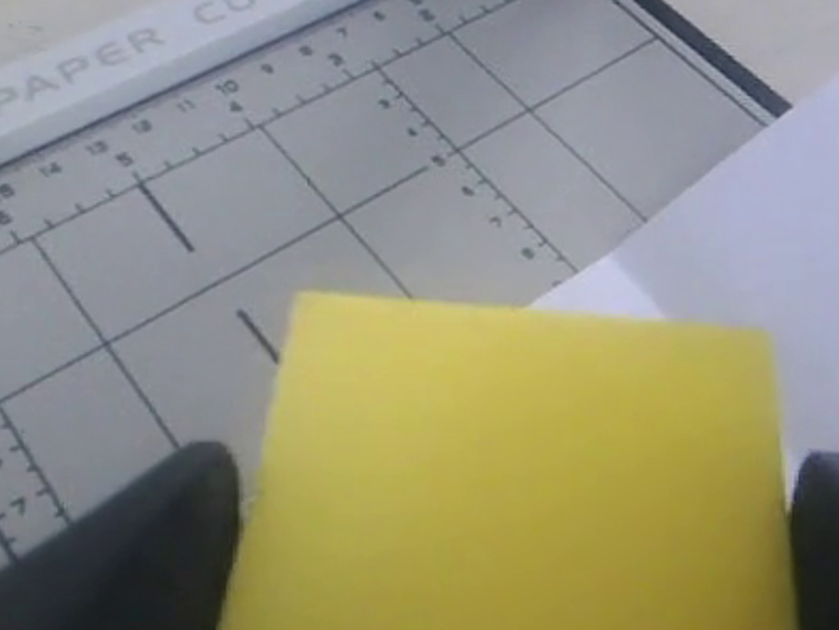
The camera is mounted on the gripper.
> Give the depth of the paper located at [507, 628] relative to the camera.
Around 4.1 inches
